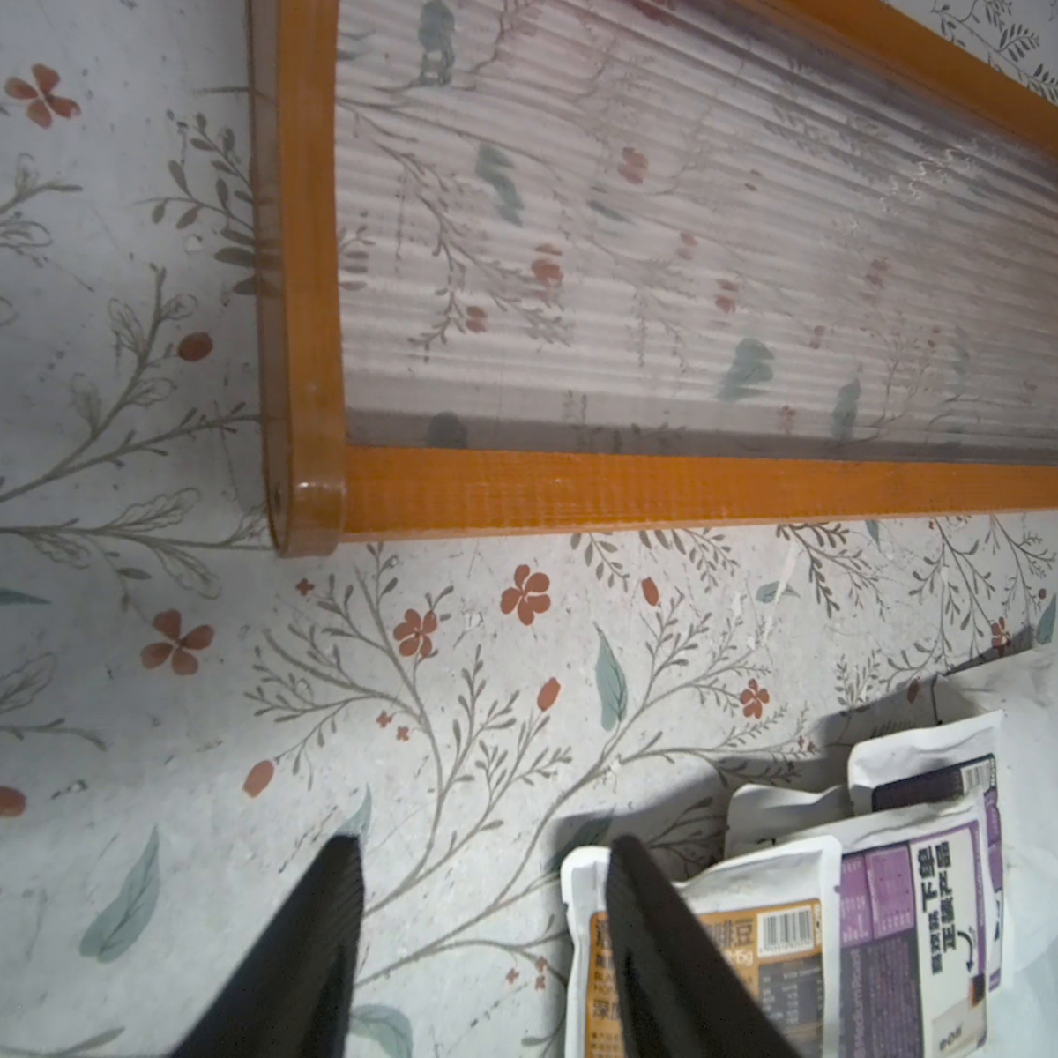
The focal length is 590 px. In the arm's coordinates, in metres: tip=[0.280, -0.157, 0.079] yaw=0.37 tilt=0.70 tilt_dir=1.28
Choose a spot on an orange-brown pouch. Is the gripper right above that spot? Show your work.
Orange-brown pouch: pixel (762, 954)
Going straight down, the gripper lands at: (362, 752)
Gap right in the picture: about 0.115 m
Gap up in the picture: about -0.064 m
Picture right, in the arm's axes = (cos(yaw), sin(yaw)) = (cos(0.37), sin(0.37)) = (0.932, 0.362)
Picture up, in the arm's axes = (-sin(yaw), cos(yaw)) = (-0.362, 0.932)
Move = gap right * picture right + gap up * picture up = 0.115 * (0.932, 0.362) + (-0.064) * (-0.362, 0.932) = (0.130, -0.018) m
Goal = tip + move = (0.280, -0.157) + (0.130, -0.018) = (0.410, -0.175) m
Distance to move = sqrt(0.130^2 + (-0.018)^2) = 0.131 m
Lined up (within 0.02 m)? 0.131 >= 0.02, so no
